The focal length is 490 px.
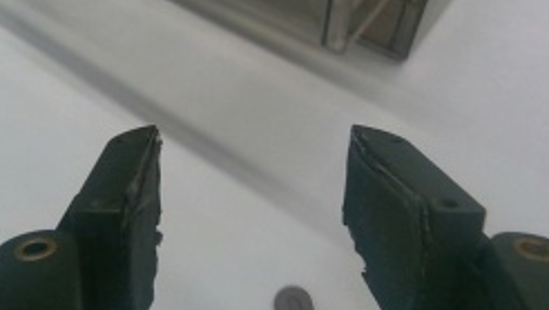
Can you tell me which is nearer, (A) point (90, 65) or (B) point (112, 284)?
(B) point (112, 284)

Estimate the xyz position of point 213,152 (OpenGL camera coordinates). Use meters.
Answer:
(-0.028, 0.001, -0.216)

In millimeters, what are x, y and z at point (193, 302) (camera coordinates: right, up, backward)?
(-31, -55, -181)

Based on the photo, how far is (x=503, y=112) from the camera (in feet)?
0.755

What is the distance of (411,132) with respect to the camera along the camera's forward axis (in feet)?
0.733

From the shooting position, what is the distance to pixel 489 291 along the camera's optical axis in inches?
2.79

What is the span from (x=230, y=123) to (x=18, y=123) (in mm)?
102

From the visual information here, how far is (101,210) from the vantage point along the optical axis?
70 millimetres

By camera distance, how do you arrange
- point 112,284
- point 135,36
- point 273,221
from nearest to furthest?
point 112,284 < point 273,221 < point 135,36

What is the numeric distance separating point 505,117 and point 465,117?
17 millimetres

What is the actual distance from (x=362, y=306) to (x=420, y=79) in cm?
11.4

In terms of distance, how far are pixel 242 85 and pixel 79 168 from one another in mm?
86

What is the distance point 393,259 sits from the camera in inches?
3.32

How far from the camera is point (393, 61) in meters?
0.245

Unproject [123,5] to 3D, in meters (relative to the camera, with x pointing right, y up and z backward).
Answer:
(-0.085, 0.085, -0.264)

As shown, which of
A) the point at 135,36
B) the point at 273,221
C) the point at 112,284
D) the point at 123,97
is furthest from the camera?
the point at 135,36

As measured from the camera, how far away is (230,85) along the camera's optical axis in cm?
23.6

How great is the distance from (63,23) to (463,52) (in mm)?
211

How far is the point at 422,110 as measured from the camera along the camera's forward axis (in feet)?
0.754

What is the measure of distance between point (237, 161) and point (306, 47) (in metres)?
0.075

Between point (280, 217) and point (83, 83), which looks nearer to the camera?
point (280, 217)

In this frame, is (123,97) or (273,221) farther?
(123,97)

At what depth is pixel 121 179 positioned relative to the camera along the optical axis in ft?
0.259
